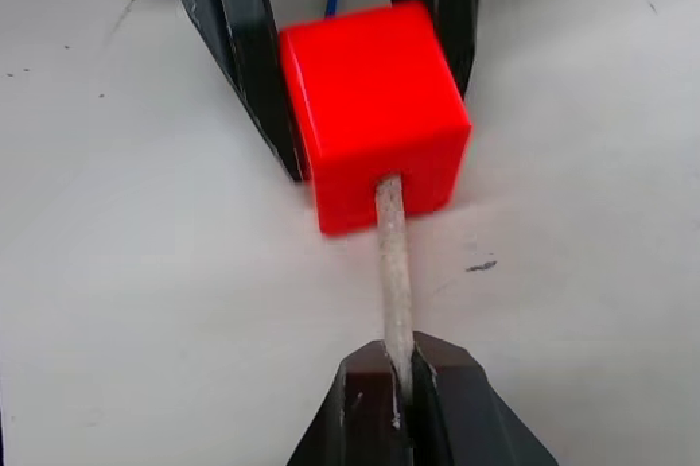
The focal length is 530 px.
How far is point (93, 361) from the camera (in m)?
0.107
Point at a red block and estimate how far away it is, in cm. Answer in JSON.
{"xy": [378, 107], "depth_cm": 9.3}
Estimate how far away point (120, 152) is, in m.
0.123
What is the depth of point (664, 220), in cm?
11.2
